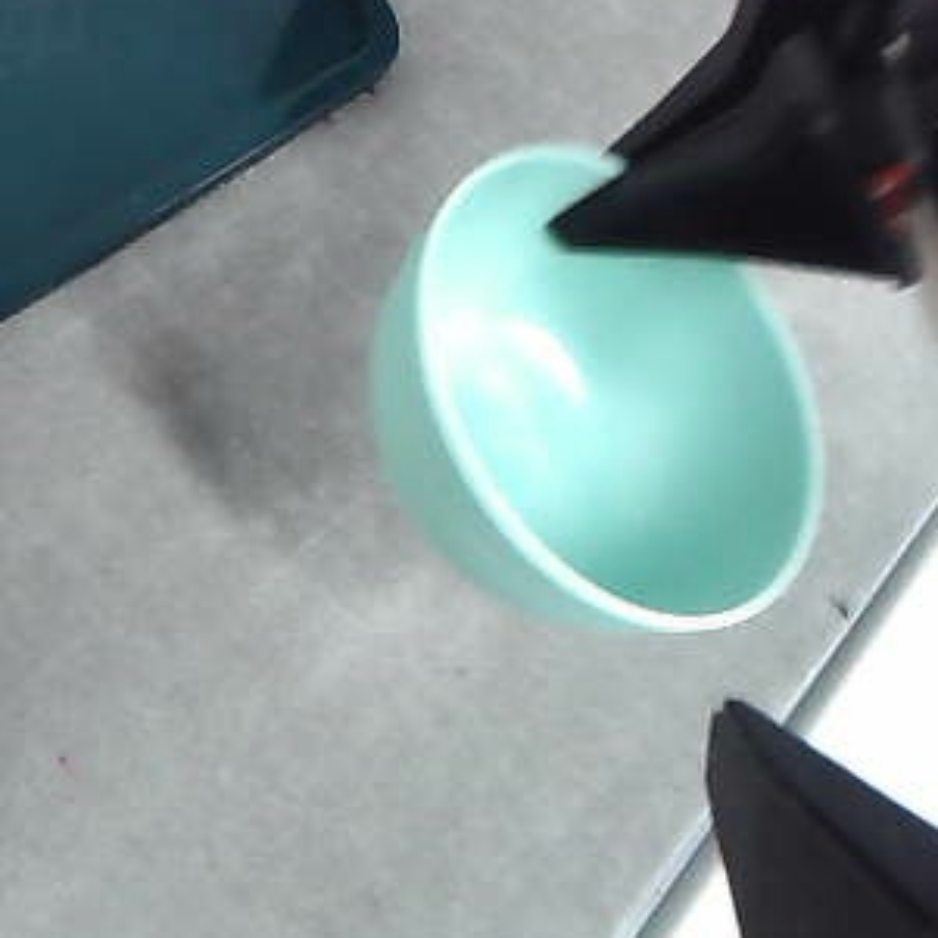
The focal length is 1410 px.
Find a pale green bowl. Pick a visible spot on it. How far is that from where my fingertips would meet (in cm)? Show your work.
Where the fingertips would meet: pixel (334, 749), depth ≈ 12.3 cm
Pale green bowl: pixel (593, 416), depth ≈ 41.7 cm
Ahead = object depth - fingertip depth = 41.7 - 12.3 = 29.4 cm
Right of the fingertips ≈ 7.9 cm
Down from the fingertips ≈ -2.8 cm
Total distance = √(ahead² + right² + down²) = √(29.4² + 7.9² + (-2.8)²) = 30.6 cm
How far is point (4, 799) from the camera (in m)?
0.369
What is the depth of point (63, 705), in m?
0.384
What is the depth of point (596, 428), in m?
0.416
